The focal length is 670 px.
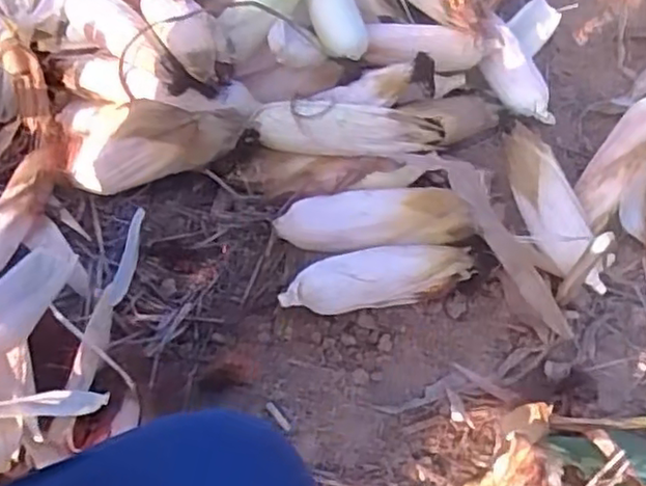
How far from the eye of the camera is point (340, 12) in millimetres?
930

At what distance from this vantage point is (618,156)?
87.4 centimetres

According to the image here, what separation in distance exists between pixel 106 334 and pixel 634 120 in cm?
71.9

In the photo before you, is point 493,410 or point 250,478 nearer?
point 250,478

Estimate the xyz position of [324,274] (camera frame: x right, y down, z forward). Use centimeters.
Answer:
(0.2, 3.6, 77.3)

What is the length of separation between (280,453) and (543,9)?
92.3 cm

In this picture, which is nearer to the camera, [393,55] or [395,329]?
[395,329]

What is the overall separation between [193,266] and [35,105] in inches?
12.02

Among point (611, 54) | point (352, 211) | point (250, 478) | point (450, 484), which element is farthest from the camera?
point (611, 54)

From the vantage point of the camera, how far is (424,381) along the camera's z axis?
79.8cm

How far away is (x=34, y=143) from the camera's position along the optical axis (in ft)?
2.94

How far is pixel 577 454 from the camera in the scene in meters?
0.74

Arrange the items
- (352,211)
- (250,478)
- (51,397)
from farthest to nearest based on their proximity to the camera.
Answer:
1. (352,211)
2. (51,397)
3. (250,478)

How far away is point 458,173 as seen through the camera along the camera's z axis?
81.0 cm

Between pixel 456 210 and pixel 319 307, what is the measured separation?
0.688ft

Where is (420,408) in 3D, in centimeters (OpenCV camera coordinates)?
(11.5, 19.2, 78.5)

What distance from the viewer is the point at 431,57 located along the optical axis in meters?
0.92

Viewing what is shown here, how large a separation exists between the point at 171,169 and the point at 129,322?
0.19m

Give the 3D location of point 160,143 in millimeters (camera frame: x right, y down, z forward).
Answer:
(-193, -119, 803)

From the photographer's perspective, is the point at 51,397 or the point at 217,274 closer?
the point at 51,397

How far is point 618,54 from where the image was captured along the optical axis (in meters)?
1.10

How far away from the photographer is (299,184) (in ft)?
2.79

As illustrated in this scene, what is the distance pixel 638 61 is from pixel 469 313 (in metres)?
0.62
